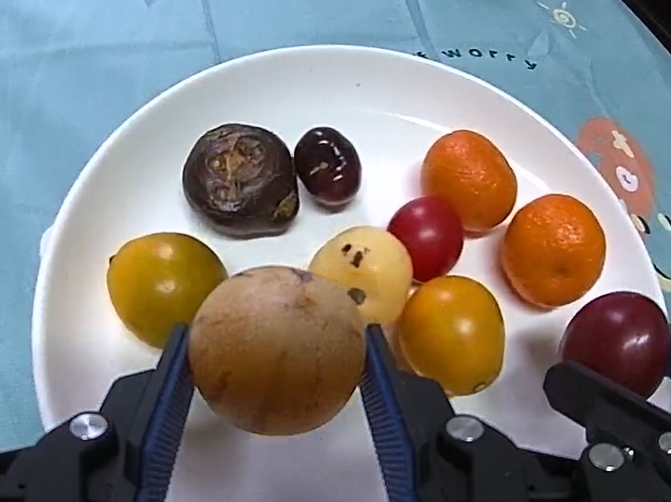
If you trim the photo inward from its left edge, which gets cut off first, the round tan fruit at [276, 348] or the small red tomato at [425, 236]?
the round tan fruit
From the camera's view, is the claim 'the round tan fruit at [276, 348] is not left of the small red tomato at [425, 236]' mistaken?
yes
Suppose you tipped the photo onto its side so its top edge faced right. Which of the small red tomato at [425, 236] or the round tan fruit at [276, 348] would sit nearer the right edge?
the small red tomato
